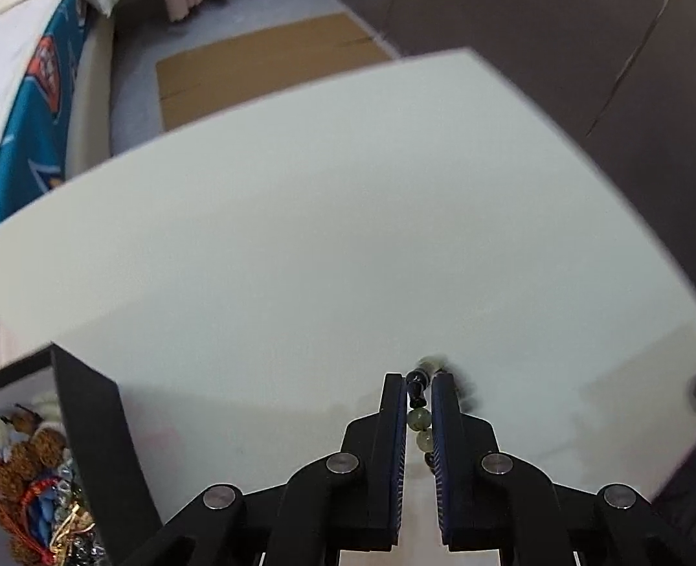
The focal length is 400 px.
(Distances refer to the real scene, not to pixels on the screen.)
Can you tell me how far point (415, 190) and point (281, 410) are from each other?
0.492 feet

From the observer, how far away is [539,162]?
0.252 meters

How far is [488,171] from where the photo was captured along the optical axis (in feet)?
0.809

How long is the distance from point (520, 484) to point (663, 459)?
173 mm

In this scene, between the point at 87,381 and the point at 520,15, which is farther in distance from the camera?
the point at 520,15

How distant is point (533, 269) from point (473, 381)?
7.8cm

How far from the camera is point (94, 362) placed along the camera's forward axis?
18.4cm

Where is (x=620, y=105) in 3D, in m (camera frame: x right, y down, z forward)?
(0.435, -0.299, 0.495)

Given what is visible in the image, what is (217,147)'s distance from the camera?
254 millimetres

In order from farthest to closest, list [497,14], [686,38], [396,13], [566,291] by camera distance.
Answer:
[396,13], [497,14], [686,38], [566,291]

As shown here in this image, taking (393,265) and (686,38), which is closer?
(393,265)

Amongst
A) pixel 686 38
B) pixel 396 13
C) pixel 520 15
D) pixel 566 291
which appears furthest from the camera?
pixel 396 13

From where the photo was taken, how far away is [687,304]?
0.651 feet

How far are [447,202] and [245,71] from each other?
1.020 m

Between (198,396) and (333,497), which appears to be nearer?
(333,497)

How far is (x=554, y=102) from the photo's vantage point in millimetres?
628

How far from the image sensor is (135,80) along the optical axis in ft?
3.298

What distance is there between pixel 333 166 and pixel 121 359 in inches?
6.71

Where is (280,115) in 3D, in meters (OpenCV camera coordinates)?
(-0.053, -0.120, 0.268)

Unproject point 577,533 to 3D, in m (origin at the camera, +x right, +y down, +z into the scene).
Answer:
(0.043, 0.050, 0.057)

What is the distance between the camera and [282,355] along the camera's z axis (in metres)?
0.191

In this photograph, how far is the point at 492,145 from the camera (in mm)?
258

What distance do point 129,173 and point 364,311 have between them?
0.193 metres
